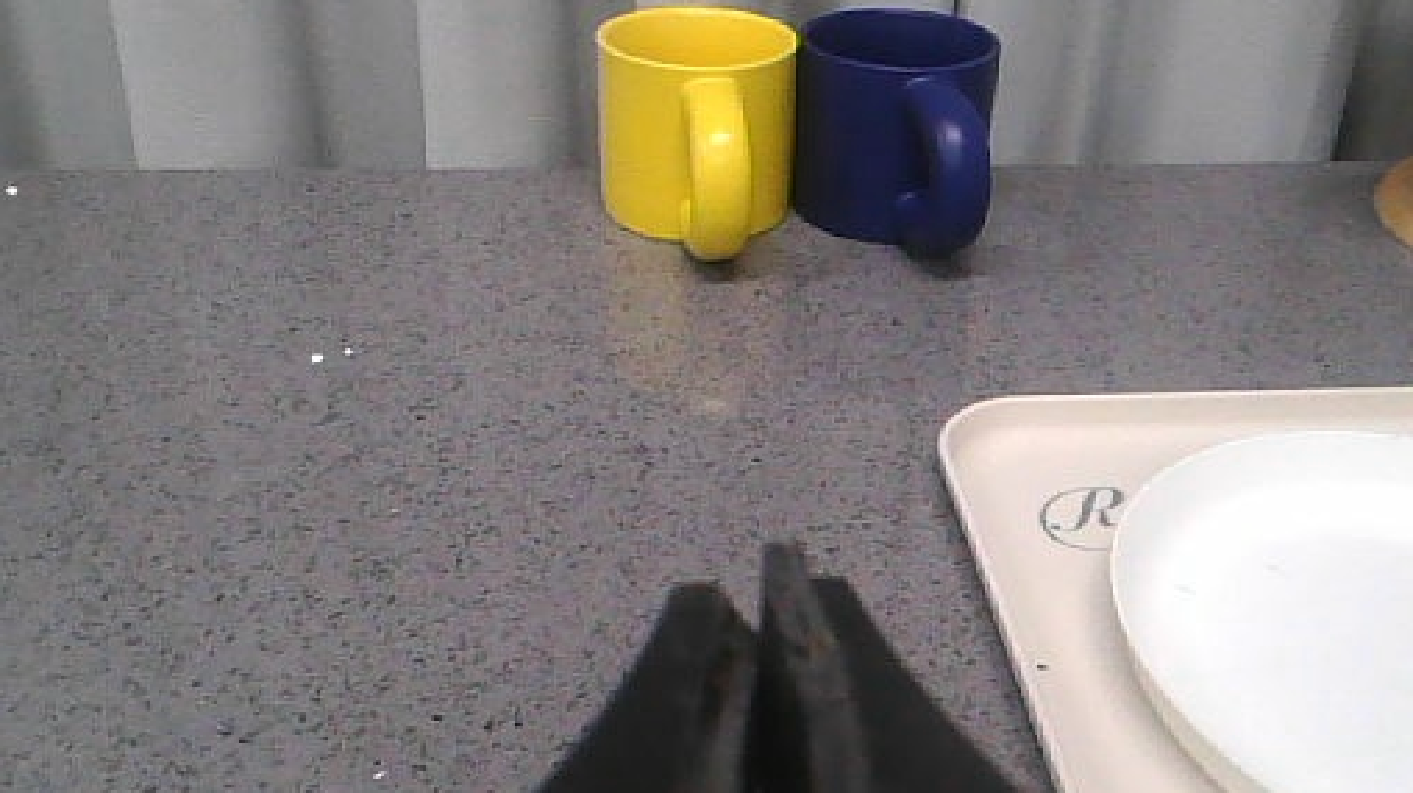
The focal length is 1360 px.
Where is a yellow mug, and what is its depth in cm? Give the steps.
Pixel: (691, 76)
Edges: (599, 133), (791, 133)
Size in the image = 791 − 599 = 192 px
Real size ≈ 8.5 cm
Distance from the camera = focal length × real size ÷ size in the image = 1360 × 8.5 ÷ 192 = 60.2 cm
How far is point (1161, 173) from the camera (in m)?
0.686
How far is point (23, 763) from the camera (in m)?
0.336
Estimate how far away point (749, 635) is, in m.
0.113
